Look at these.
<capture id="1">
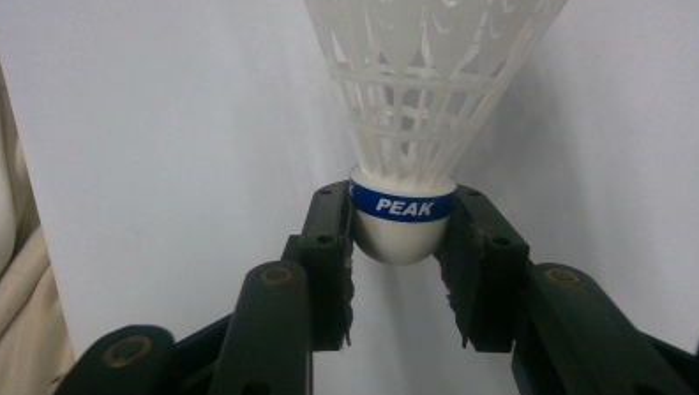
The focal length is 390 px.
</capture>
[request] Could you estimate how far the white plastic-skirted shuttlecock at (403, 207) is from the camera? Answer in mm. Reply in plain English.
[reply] Its depth is about 70 millimeters.
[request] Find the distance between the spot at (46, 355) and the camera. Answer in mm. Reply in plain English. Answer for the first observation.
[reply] Roughly 205 millimeters from the viewpoint.
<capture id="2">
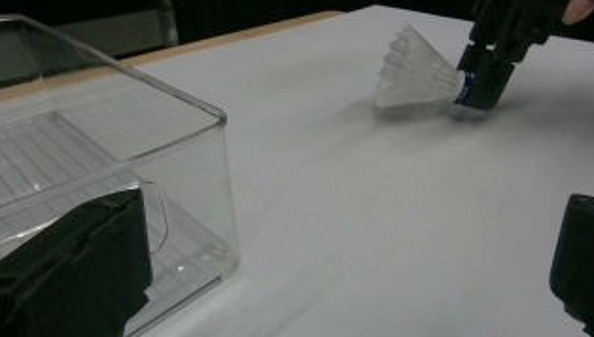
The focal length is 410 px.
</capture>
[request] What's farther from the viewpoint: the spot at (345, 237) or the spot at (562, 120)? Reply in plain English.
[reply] The farther one is the spot at (562, 120).
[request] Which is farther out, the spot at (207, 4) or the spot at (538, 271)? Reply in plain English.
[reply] The spot at (207, 4) is further.
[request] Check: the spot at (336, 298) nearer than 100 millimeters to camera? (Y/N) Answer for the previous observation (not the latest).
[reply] Y
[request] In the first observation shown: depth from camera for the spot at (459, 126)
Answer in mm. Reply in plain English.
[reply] About 64 millimeters from the camera.
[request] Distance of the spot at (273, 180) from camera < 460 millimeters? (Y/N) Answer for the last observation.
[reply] Y
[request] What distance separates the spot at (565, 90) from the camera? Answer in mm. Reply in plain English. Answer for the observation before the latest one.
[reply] About 140 millimeters from the camera.
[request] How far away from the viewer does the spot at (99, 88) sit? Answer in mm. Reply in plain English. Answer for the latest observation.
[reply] That's 246 millimeters.
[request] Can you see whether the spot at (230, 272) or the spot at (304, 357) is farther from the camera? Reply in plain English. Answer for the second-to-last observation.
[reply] That would be the spot at (230, 272).
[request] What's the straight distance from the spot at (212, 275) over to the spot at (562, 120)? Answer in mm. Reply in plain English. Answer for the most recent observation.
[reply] They're about 315 millimeters apart.
